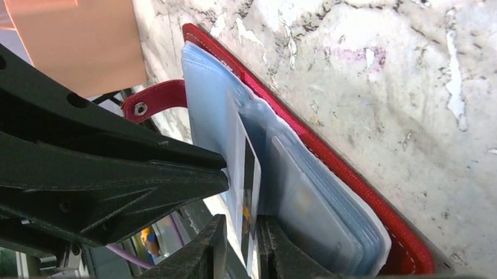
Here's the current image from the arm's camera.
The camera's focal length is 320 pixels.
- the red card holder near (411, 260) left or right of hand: right
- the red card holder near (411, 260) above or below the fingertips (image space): below
